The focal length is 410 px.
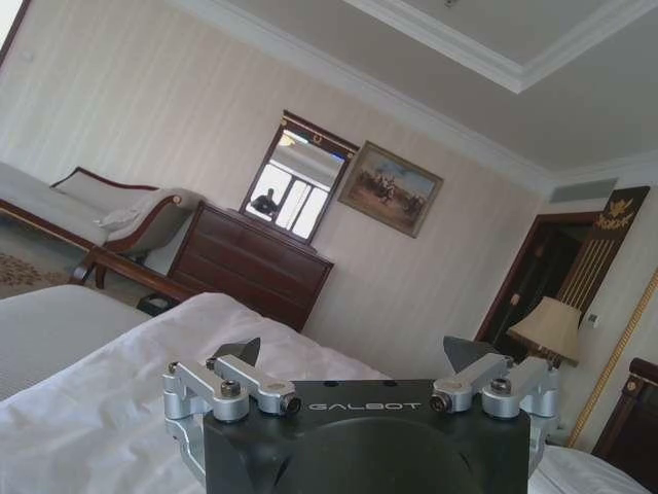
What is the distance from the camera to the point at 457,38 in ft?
8.532

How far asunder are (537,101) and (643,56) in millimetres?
772

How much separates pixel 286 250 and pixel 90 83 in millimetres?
2230

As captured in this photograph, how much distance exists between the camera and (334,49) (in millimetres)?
3321

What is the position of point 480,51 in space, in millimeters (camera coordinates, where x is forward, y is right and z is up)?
(2617, 975, 1310)

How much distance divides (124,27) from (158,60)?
38.2 cm

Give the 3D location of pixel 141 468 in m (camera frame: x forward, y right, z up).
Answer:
(0.600, -0.282, -0.321)

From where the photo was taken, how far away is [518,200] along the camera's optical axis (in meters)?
3.745

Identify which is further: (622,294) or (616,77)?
(622,294)

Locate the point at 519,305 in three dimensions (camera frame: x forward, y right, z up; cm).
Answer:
(363.2, 169.8, -46.4)

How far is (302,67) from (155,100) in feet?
4.271

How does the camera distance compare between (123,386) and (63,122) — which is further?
(63,122)

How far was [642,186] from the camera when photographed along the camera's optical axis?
264.1cm

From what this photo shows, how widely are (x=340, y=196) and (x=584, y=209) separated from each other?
1.950 meters

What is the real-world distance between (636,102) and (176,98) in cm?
333.2

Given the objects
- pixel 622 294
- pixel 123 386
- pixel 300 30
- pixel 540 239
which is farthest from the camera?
pixel 540 239

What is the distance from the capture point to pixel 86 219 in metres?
2.860

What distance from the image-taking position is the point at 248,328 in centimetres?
143.9

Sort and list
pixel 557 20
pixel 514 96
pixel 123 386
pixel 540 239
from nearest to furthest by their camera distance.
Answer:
pixel 123 386
pixel 557 20
pixel 514 96
pixel 540 239

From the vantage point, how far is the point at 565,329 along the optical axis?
2.381m

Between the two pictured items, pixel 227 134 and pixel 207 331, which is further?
pixel 227 134

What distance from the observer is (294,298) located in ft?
10.464

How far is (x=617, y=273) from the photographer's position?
8.274 feet
